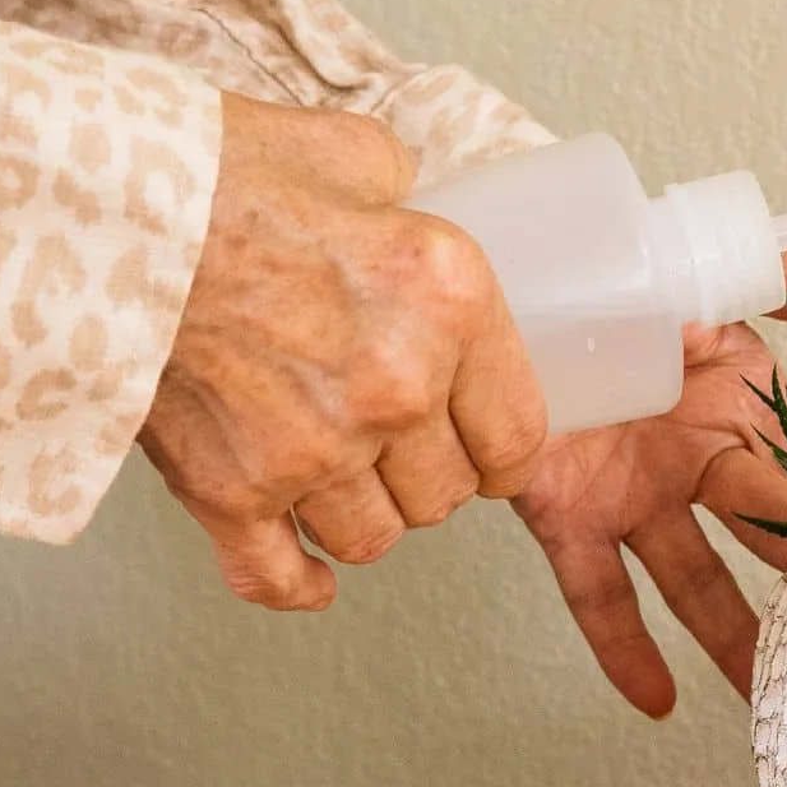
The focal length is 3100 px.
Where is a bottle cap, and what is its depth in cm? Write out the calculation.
Location: (722, 248)
Edge pixels: (700, 177), (744, 320)
Apparent span = √((744 − 700)² + (320 − 177)²) = 150 px
Physical span ≈ 3.4 cm
Distance from the camera = focal length × physical span ÷ apparent span = 3100 × 3.4 ÷ 150 = 70.3 cm
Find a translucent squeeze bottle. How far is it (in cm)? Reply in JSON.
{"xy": [653, 268], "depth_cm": 69.8}
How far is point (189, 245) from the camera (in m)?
0.640
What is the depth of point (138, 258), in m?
0.641
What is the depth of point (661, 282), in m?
0.697
